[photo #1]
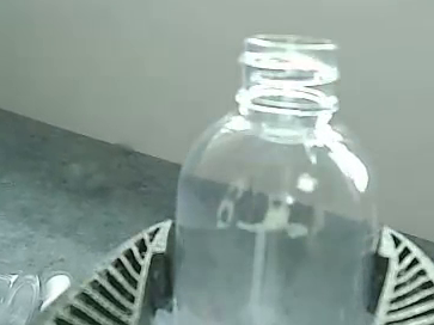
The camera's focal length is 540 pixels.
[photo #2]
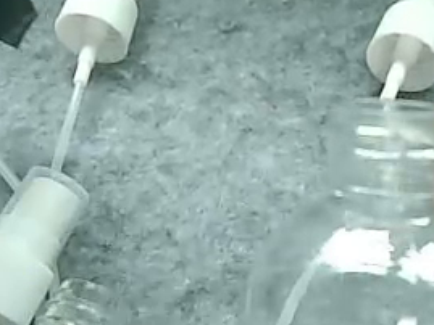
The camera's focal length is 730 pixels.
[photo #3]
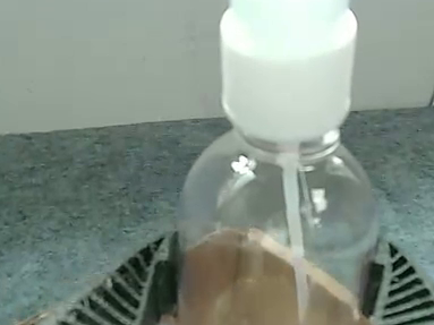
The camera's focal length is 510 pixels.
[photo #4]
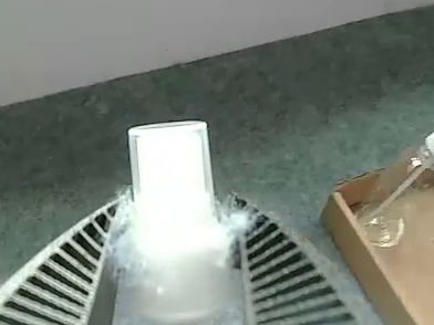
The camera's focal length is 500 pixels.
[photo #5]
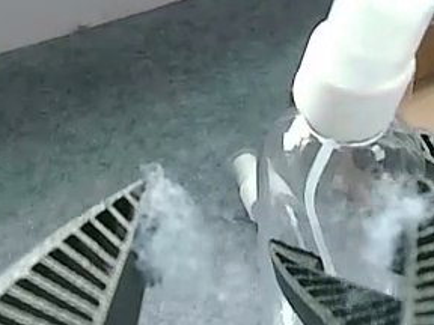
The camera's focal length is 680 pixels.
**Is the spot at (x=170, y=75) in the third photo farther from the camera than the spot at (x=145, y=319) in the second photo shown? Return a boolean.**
True

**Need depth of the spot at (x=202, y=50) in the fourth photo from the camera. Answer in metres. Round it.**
0.48 m

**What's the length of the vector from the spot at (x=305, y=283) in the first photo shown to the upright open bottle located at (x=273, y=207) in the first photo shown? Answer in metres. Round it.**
0.02 m

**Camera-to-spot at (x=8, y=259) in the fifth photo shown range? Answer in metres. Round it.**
0.35 m

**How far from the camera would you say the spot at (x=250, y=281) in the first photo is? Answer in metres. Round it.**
0.11 m

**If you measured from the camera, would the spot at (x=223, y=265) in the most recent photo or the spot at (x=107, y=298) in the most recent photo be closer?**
The spot at (x=107, y=298) in the most recent photo

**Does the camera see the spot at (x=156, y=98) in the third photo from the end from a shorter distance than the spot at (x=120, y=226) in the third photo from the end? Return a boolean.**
False

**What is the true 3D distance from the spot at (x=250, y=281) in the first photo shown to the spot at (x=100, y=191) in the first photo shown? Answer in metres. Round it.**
0.35 m

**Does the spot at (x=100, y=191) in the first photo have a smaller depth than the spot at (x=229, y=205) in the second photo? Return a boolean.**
False

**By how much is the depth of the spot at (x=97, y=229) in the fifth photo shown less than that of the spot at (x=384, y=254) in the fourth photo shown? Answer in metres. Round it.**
0.29 m

